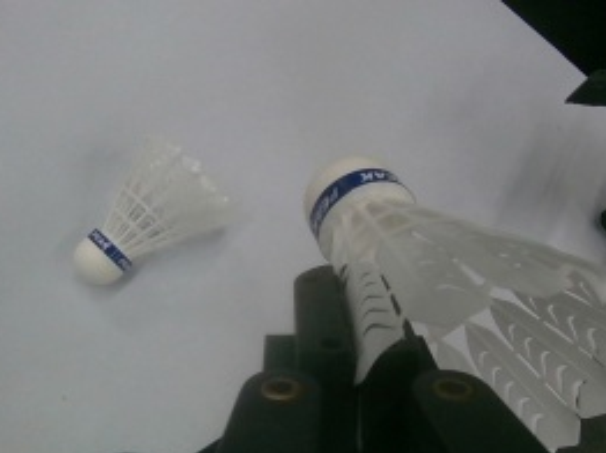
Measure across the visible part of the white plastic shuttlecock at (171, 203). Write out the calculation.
Real size ≈ 7.1 cm
Opposite edges: (121, 276), (200, 163)
Size in pixels = sqrt((200 - 121)^2 + (276 - 163)^2) = 138 px
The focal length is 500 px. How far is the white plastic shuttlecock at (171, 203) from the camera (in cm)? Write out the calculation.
Distance from the camera = focal length * real size / size in pixels = 500 * 7.1 / 138 = 25.7 cm
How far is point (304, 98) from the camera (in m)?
0.35
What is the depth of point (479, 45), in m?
0.43
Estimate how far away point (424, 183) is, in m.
0.36
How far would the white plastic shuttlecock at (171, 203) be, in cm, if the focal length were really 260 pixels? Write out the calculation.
Distance from the camera = focal length * real size / size in pixels = 260 * 7.1 / 138 = 13.4 cm
